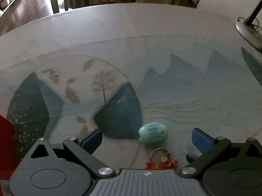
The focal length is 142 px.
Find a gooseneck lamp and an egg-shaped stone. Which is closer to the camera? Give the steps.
Gooseneck lamp: pixel (250, 30), depth ≈ 43.4 cm
Egg-shaped stone: pixel (153, 133), depth ≈ 17.5 cm
Comparison: 17.5 < 43.4
Closer: egg-shaped stone
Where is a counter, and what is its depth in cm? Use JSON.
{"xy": [130, 21], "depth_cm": 31.9}
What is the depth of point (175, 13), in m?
0.39
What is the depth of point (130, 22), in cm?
31.5
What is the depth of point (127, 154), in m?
0.18
